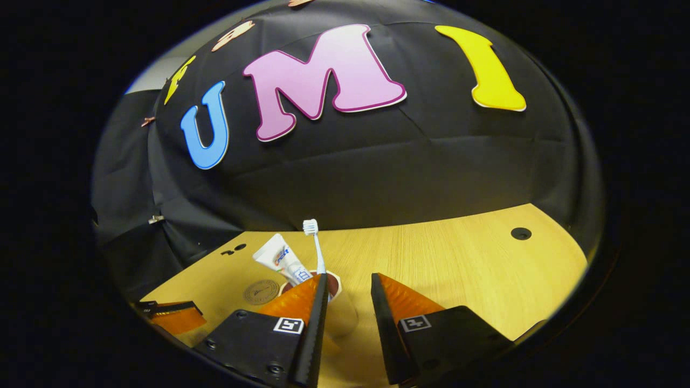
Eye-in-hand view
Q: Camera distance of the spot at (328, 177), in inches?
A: The depth is 15.7 in.
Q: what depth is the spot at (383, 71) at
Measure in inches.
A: Somewhere near 9.7 in.
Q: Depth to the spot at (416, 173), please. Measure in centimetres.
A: 34.3 cm.
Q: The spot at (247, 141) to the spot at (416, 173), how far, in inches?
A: Around 17.0 in.
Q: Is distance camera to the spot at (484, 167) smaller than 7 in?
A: no
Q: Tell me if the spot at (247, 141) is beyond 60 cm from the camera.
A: no
